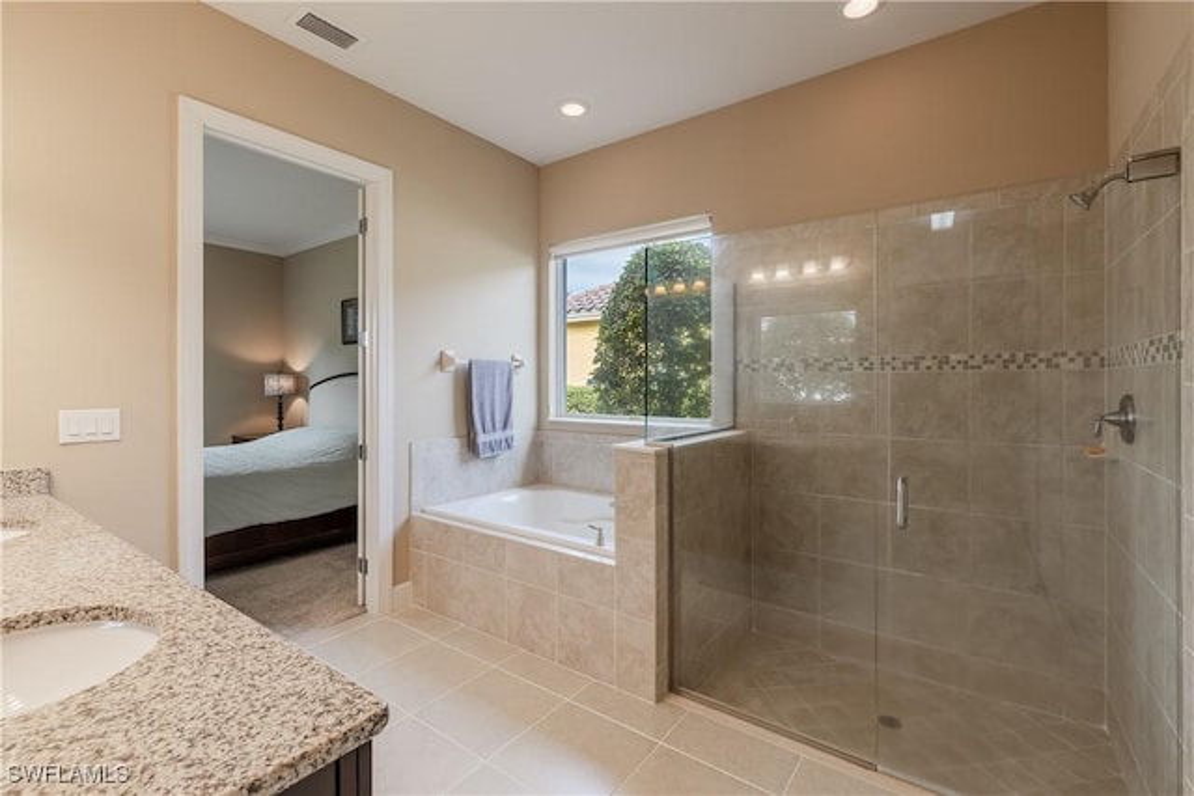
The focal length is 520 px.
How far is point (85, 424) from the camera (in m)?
1.859
